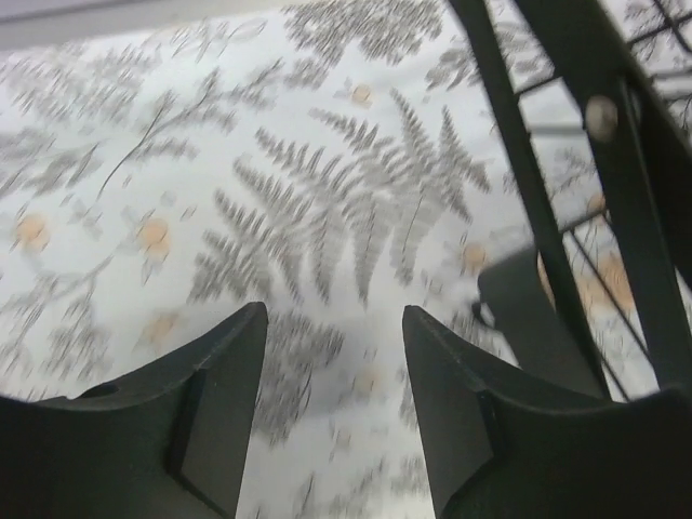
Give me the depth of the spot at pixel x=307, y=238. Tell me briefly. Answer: I'd estimate 0.204 m.
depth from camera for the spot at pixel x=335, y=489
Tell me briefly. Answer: The camera is 0.187 m from the spot at pixel x=335, y=489.
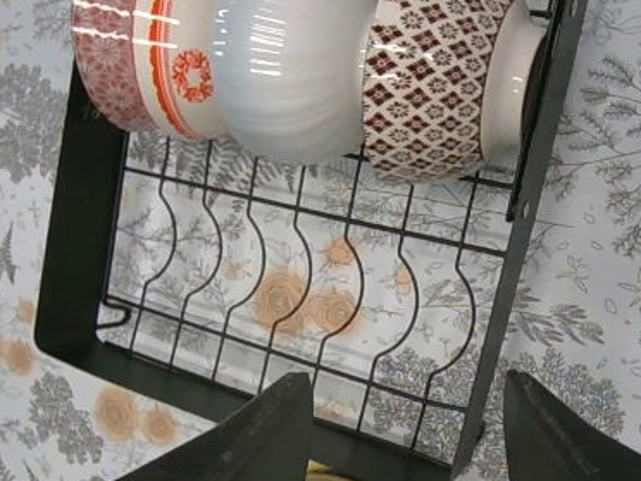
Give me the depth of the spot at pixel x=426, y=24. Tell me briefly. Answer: I'd estimate 0.279 m.
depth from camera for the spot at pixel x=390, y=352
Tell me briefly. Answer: The camera is 0.410 m from the spot at pixel x=390, y=352.
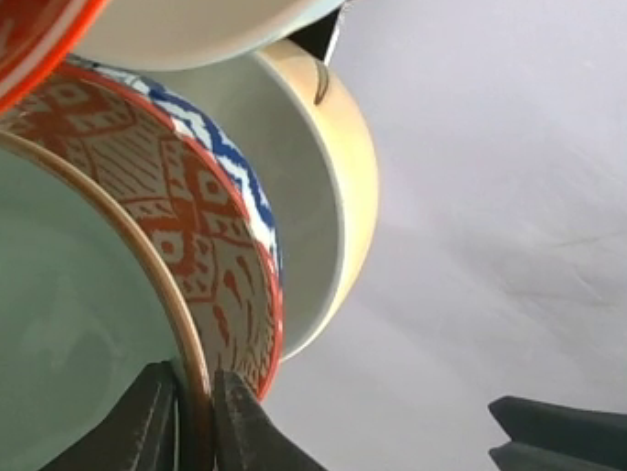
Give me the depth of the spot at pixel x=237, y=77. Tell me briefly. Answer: I'd estimate 0.198 m.
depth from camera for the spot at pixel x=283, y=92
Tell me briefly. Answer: The camera is 0.195 m from the spot at pixel x=283, y=92.
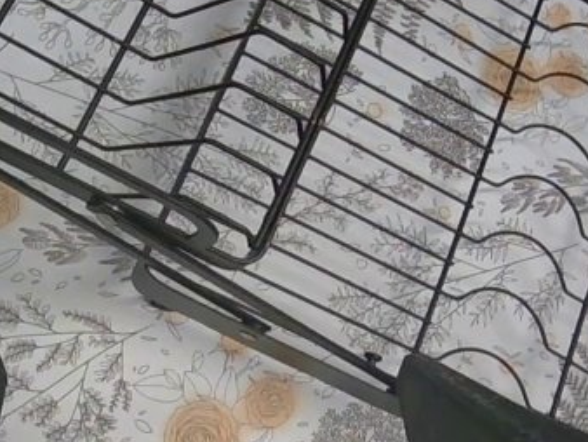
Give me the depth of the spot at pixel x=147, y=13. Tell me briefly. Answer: I'd estimate 0.374 m.
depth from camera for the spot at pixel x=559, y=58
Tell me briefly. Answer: The camera is 0.465 m from the spot at pixel x=559, y=58.
